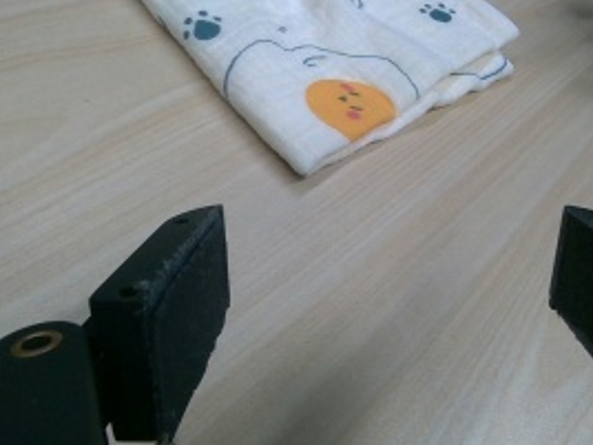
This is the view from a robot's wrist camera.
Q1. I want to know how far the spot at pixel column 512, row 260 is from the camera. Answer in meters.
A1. 0.169 m

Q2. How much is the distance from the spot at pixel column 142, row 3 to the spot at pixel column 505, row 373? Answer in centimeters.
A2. 19.6 cm

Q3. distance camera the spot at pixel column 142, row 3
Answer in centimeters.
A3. 20.2 cm

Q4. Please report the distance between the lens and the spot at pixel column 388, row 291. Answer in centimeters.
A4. 15.3 cm

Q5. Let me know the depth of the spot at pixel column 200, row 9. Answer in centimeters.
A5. 19.1 cm

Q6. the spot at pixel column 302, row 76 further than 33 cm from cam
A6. No

